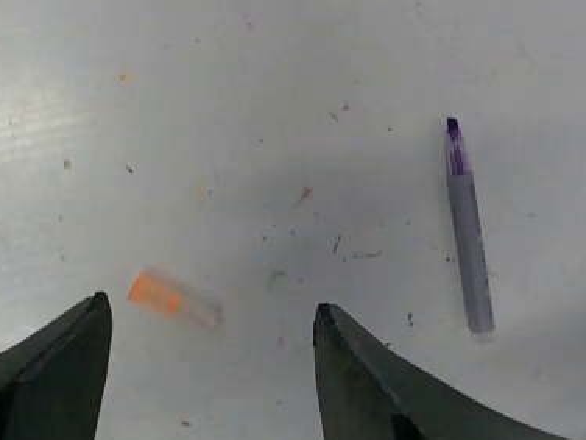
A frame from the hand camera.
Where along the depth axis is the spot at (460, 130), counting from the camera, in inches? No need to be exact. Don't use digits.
Eleven inches.
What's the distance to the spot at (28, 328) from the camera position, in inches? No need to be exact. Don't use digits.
Ten inches.
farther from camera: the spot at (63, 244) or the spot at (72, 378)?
The spot at (63, 244).
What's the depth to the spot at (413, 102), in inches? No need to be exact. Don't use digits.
Eleven inches.
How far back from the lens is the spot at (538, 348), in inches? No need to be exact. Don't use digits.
Twelve inches.
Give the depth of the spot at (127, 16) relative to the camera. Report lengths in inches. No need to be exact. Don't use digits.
Ten inches.
